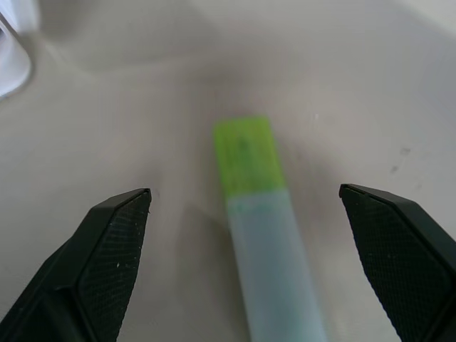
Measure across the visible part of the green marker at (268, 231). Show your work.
Actual size ≈ 2.7 cm
Endpoints: (232, 240), (296, 226)
Apparent size = √((296 − 232)² + (240 − 226)²) = 66 px
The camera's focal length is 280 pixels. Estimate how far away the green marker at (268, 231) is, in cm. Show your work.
Distance from the camera = focal length × actual size ÷ apparent size = 280 × 2.7 ÷ 66 = 11.5 cm
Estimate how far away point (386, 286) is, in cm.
7.4
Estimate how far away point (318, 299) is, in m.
0.108
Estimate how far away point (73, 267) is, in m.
0.058
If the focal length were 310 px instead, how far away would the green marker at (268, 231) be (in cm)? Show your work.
Distance from the camera = focal length × actual size ÷ apparent size = 310 × 2.7 ÷ 66 = 12.7 cm
